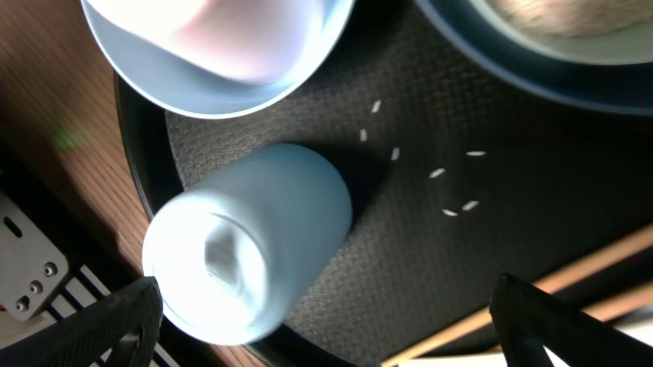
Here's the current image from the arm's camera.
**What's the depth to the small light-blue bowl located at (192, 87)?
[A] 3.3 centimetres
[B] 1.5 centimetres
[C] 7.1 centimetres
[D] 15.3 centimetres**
[D]

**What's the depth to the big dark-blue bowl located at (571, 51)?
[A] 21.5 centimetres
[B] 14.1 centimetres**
[B]

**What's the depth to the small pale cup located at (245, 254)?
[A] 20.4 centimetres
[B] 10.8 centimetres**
[B]

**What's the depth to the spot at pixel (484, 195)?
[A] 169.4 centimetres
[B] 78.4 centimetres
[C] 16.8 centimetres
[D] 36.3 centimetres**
[C]

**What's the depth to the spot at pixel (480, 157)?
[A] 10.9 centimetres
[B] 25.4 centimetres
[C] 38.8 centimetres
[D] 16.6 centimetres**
[D]

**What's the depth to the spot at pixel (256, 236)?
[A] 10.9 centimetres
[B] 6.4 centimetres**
[A]

